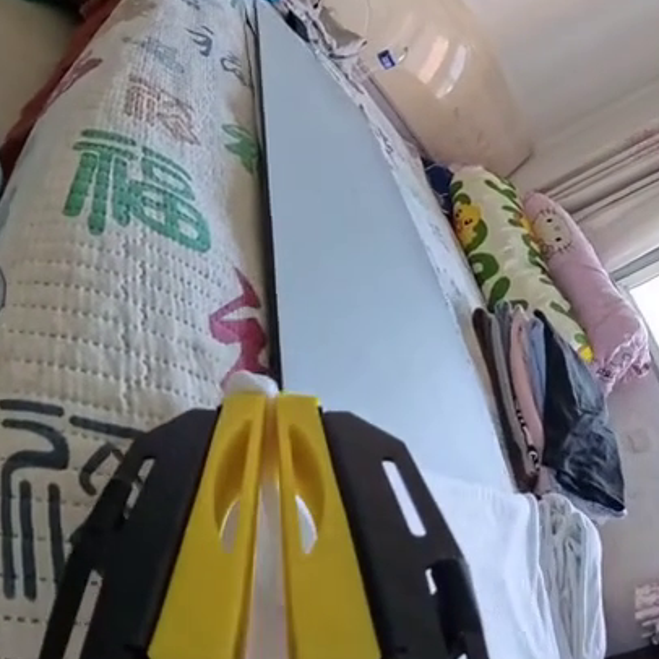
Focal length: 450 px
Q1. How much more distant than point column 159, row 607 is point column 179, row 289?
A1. About 17.8 centimetres.

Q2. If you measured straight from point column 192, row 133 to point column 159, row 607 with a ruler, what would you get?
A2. About 38.7 centimetres.

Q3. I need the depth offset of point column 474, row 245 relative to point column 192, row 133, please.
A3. About 141.5 centimetres.

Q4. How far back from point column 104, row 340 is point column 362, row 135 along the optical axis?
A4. About 87.8 centimetres.

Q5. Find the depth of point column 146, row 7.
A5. About 50.1 centimetres.

